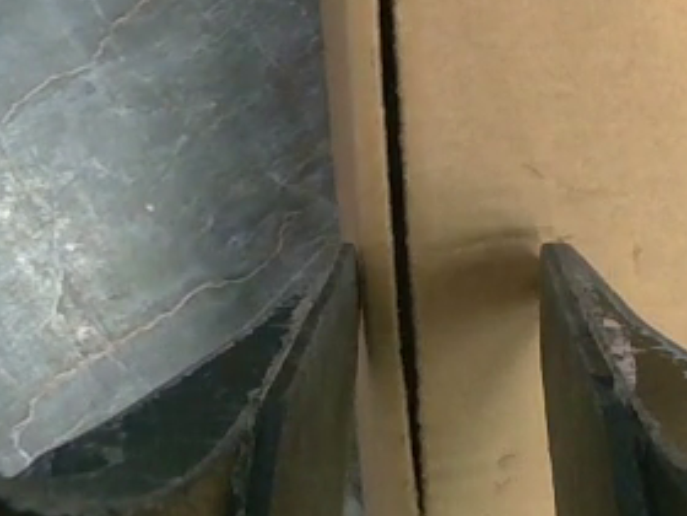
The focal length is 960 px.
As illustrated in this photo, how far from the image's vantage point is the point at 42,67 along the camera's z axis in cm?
19.0

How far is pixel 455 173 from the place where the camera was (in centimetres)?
15.7

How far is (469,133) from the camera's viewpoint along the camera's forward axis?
156mm

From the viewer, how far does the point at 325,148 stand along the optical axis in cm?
20.0

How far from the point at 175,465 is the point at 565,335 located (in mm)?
50

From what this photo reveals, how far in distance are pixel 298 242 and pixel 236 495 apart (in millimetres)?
130

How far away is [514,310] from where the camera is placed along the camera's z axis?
0.163 m

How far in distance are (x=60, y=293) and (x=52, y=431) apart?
0.028m

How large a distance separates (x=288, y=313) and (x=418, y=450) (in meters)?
0.057

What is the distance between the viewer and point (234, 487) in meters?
0.074

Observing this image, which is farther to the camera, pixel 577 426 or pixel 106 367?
pixel 106 367

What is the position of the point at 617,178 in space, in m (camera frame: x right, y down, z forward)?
(0.047, -0.014, 0.161)

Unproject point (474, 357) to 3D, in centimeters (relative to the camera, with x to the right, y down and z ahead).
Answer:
(2.2, 1.6, 16.2)

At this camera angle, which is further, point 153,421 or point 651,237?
point 651,237

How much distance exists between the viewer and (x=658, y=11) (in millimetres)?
158

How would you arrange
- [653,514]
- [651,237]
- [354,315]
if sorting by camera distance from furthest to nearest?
[651,237] > [354,315] > [653,514]

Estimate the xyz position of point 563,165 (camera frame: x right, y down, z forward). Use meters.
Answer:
(0.037, -0.016, 0.160)

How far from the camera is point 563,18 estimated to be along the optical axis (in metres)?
0.155

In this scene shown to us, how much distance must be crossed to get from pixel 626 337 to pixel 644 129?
7.0cm

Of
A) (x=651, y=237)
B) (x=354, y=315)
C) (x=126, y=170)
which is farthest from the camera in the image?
(x=126, y=170)

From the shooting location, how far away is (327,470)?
113mm

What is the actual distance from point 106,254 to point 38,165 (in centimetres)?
2.2
